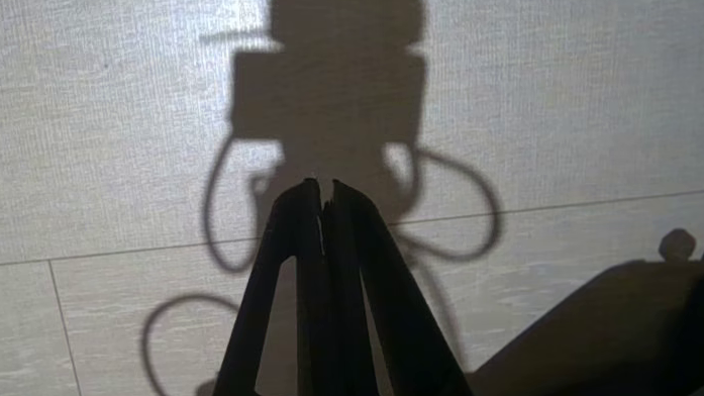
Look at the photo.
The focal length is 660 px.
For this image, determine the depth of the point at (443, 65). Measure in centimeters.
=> About 46.2 centimeters
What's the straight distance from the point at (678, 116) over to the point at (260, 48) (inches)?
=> About 11.5 inches
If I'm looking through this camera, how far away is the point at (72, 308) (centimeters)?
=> About 47.5 centimeters
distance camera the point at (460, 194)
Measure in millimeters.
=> About 487 millimeters
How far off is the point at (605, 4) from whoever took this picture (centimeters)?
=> About 46.4 centimeters
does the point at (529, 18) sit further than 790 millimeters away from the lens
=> No
